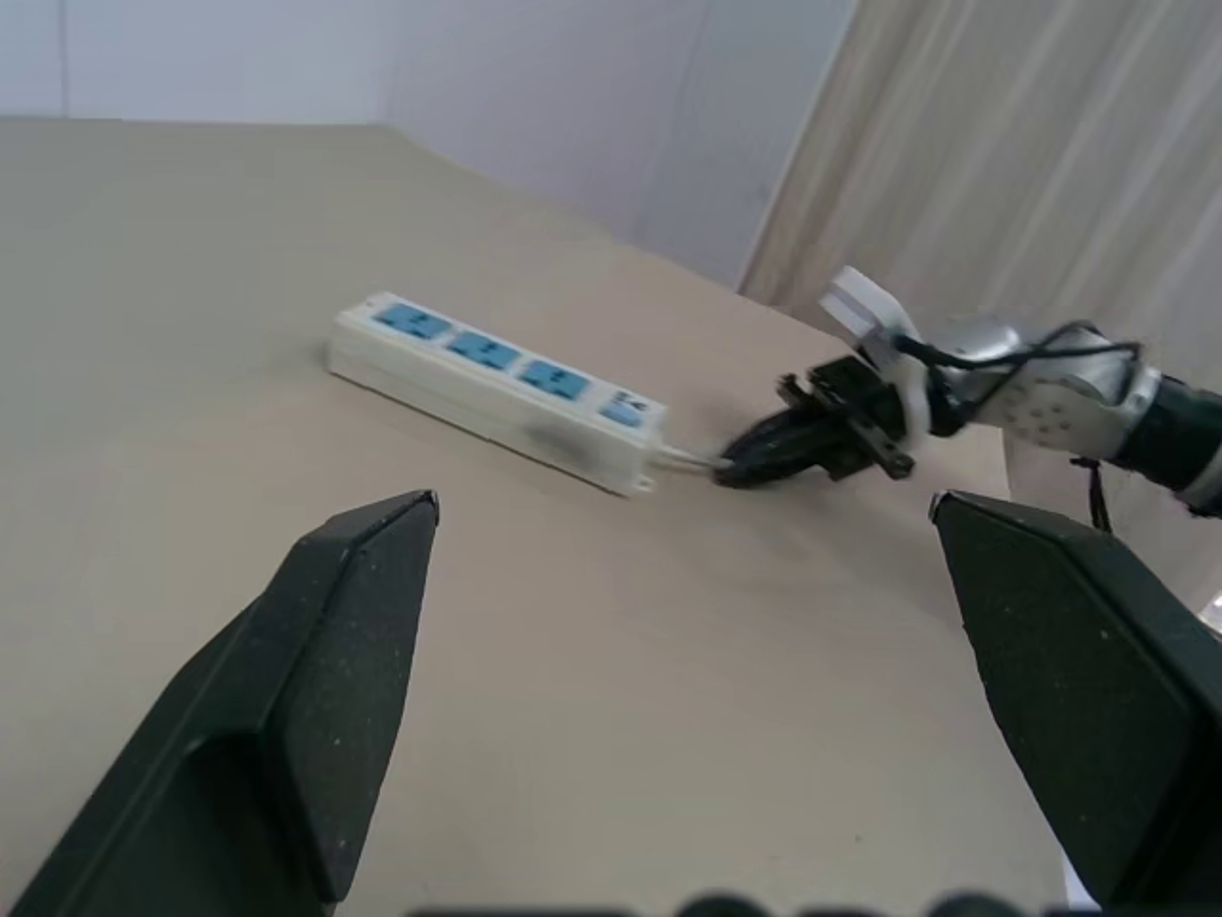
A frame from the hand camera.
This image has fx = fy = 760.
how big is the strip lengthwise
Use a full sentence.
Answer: In real life, the strip is about 0.179 metres long.
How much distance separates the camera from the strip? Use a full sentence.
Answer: The strip has a depth from the camera of 0.385 metres.
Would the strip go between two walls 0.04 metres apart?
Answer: no
